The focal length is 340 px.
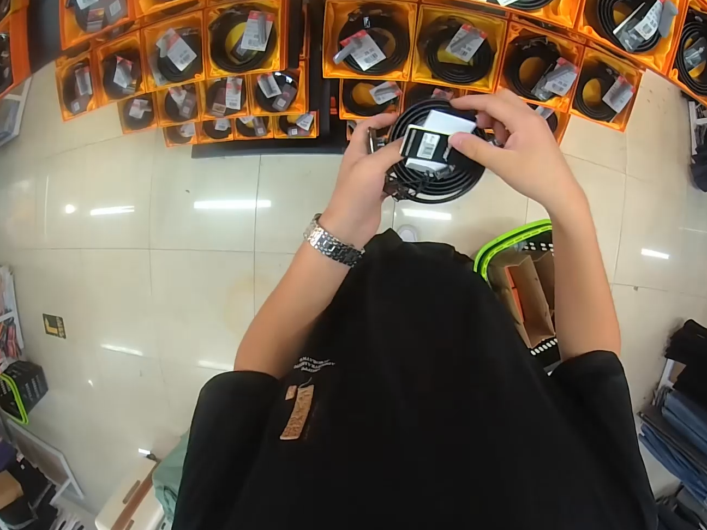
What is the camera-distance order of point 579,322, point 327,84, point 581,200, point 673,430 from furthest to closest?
1. point 673,430
2. point 327,84
3. point 579,322
4. point 581,200

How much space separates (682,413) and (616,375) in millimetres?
2028

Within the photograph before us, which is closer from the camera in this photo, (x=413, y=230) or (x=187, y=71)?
(x=187, y=71)

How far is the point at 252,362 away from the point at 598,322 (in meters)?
0.391

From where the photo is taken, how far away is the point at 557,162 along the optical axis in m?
0.250

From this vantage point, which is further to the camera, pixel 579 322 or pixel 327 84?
pixel 327 84

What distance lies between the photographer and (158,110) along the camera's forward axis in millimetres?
793

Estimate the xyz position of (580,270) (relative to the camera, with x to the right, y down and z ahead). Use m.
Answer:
(0.223, 0.001, 0.278)

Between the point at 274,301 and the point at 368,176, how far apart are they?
0.162 meters

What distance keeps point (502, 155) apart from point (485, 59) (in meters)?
0.357

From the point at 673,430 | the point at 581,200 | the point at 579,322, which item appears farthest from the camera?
the point at 673,430

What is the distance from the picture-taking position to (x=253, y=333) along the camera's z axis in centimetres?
36.4

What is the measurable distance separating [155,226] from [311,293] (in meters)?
1.488

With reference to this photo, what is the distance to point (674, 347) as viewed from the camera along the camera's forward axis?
4.554ft

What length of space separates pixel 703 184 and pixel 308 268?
239.3 centimetres

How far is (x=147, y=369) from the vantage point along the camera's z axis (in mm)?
1628

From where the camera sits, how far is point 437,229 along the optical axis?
1475 millimetres

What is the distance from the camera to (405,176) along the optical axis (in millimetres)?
333

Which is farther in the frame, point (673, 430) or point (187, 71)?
point (673, 430)

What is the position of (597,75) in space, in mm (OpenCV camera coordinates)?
(455, -392, 451)

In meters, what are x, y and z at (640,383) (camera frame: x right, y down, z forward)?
(1.945, 0.778, 1.564)

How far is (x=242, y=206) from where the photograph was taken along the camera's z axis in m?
1.424

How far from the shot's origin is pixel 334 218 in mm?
321
